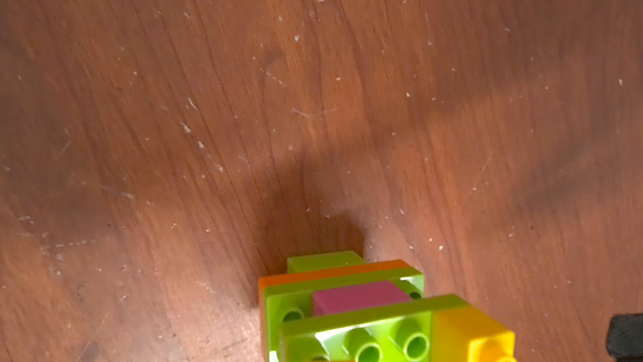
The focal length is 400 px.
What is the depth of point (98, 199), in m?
0.153
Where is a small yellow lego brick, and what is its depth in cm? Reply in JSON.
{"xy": [472, 341], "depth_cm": 11.3}
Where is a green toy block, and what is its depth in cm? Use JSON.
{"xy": [327, 260], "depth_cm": 17.9}
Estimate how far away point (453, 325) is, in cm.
12.2
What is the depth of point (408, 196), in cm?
19.5
